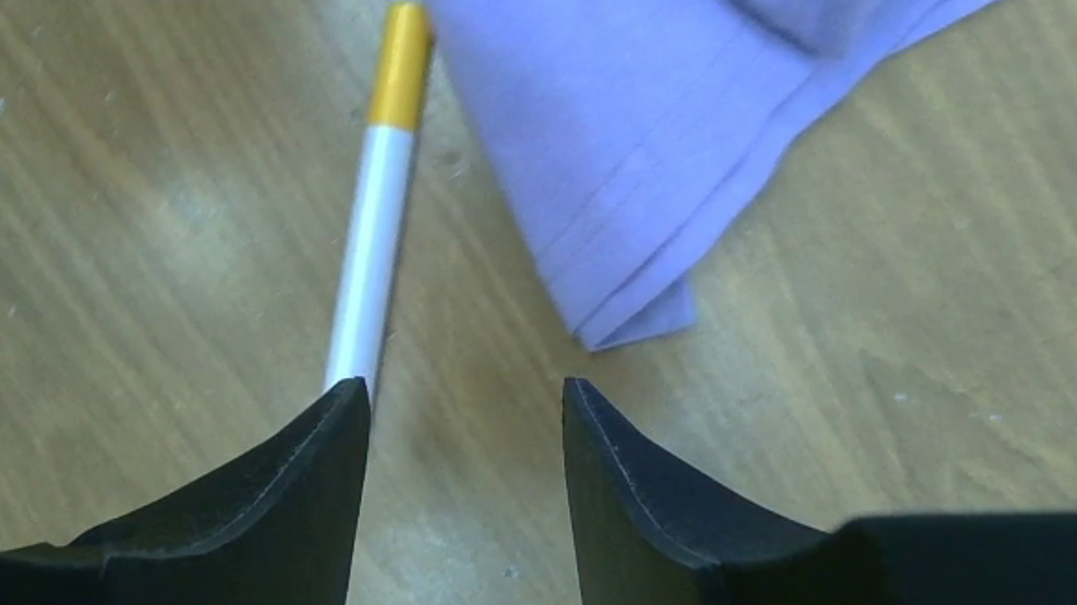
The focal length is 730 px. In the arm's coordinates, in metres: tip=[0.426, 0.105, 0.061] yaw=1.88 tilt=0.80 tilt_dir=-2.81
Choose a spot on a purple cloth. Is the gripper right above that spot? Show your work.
Purple cloth: at (653, 15)
Going straight down, the gripper lands at: (472, 363)
Gap right in the picture ≈ 0.043 m
Gap up in the picture ≈ 0.082 m
Picture right, in the arm's axes = (cos(yaw), sin(yaw)) = (cos(1.88), sin(1.88)) = (-0.304, 0.953)
Picture up, in the arm's axes = (-sin(yaw), cos(yaw)) = (-0.953, -0.304)
Move = gap right · picture right + gap up · picture up = 0.043 · (-0.304, 0.953) + 0.082 · (-0.953, -0.304) = (-0.091, 0.016) m
New position = tip + move = (0.426, 0.105) + (-0.091, 0.016) = (0.335, 0.121) m
Distance to move = √((-0.091)² + 0.016²) = 0.092 m
Lined up (within 0.02 m)? 0.092 ≥ 0.02, so no
